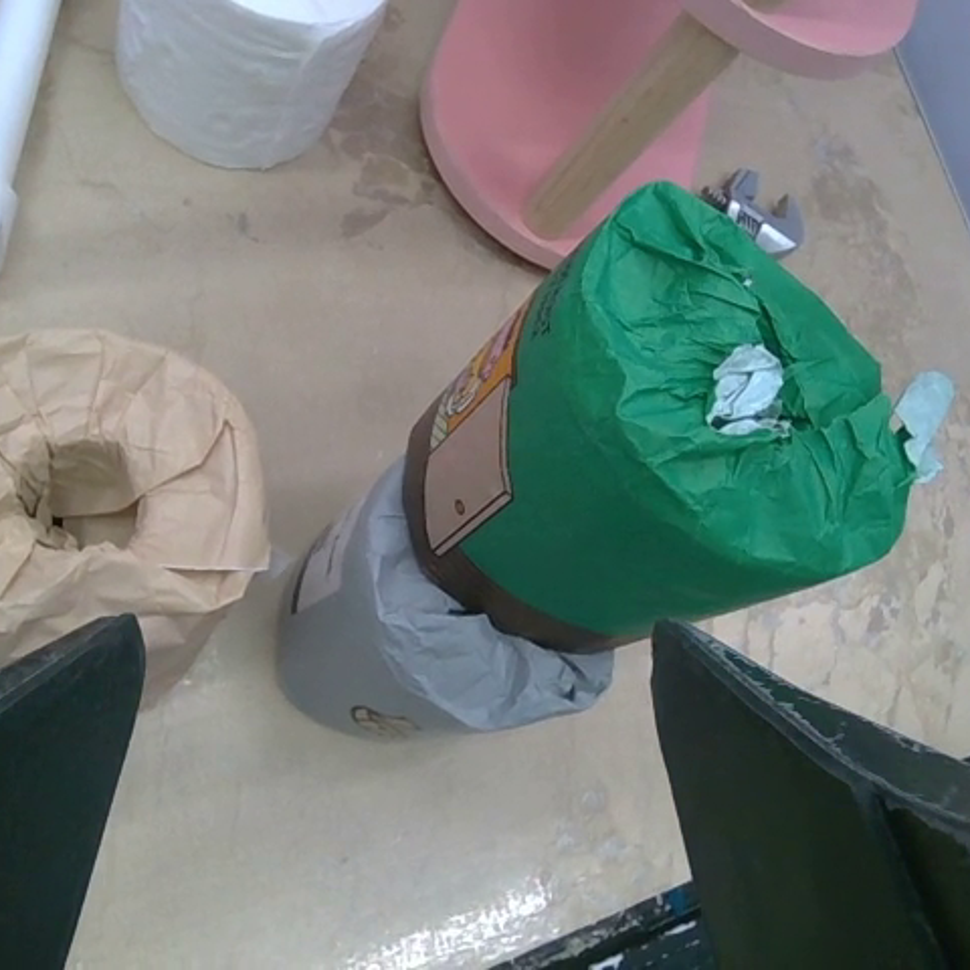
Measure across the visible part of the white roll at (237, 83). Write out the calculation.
True size ≈ 11.1 cm
Opposite edges: (122, 83), (348, 83)
Size in pixels = 348 - 122 = 226 px
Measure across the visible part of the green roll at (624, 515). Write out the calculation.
True size ≈ 13.9 cm
Opposite edges: (518, 633), (819, 301)
Size in pixels = √((819 - 518)² + (633 - 301)²) = 448 px
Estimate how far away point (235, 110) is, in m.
0.409
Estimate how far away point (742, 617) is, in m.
0.503
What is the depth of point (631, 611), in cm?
25.6
